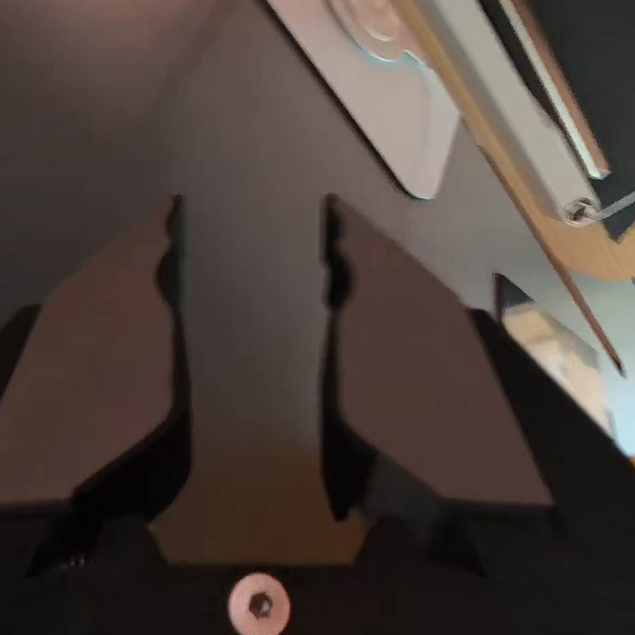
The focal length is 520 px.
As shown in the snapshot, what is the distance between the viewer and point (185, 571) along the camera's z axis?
0.181 feet

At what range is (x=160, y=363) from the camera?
81mm

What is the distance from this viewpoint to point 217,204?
0.198 meters

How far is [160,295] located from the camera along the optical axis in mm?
97

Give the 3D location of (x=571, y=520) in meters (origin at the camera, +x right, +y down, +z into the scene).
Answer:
(0.029, 0.023, 0.069)

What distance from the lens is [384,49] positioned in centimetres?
30.4

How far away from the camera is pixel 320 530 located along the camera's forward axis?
0.215 meters

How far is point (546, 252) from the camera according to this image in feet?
1.541

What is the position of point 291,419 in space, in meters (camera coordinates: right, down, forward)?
(-0.012, 0.038, 0.211)

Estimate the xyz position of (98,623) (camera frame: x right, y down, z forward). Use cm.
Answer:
(-2.1, 2.8, 5.1)

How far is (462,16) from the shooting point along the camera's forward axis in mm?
174

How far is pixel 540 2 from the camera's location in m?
0.191
